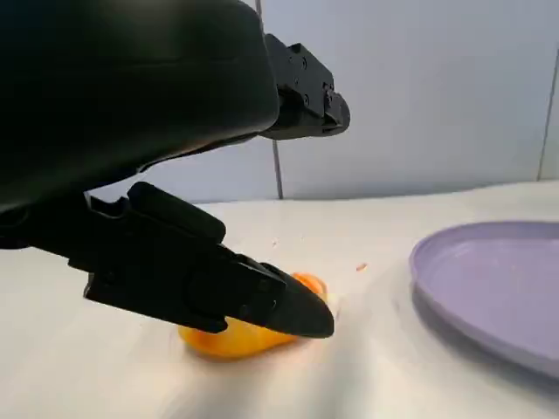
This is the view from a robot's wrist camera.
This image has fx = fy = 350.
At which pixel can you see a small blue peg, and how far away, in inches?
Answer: I don't see any small blue peg in this image.
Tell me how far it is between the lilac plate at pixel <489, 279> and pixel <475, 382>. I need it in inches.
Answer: 4.4 inches
